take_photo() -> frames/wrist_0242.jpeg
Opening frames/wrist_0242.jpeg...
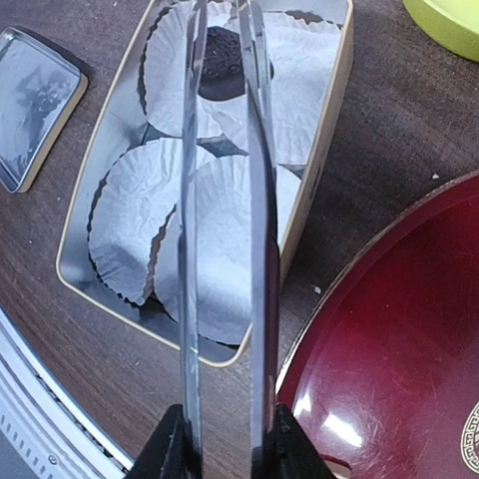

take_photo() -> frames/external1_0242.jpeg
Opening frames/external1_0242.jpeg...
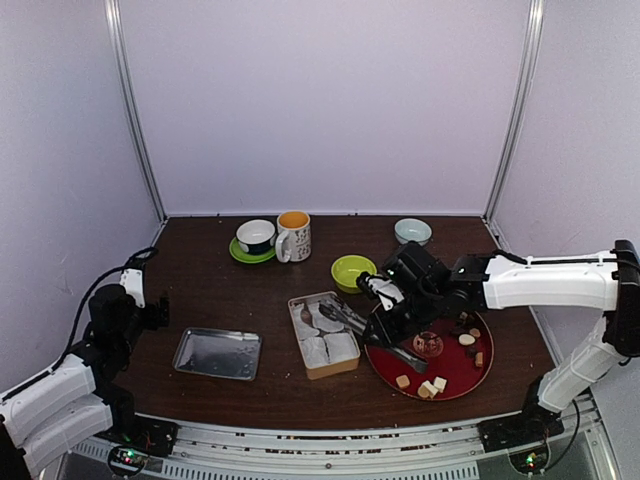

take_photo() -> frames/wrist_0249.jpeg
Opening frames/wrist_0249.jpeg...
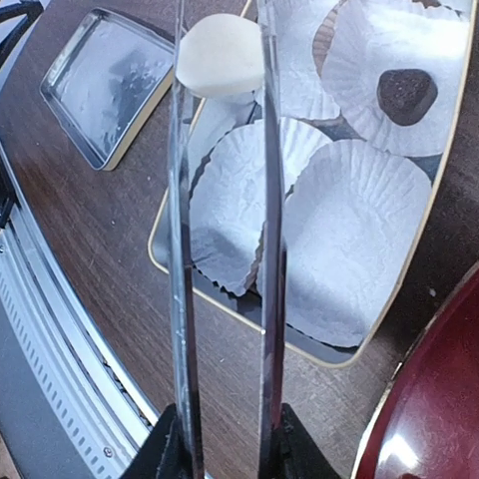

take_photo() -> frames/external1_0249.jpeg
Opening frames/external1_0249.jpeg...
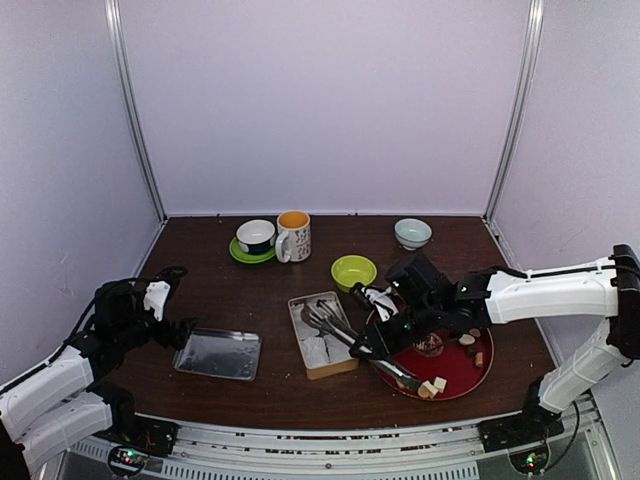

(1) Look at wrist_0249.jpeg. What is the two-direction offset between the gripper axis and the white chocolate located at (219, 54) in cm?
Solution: left 0.3; up 10.0
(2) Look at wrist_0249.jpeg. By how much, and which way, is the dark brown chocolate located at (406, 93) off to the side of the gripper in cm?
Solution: right 8.7
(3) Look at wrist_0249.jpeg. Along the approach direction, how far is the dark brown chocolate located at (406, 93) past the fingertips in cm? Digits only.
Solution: 9.2
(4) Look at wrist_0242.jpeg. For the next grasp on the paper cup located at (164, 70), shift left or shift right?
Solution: left
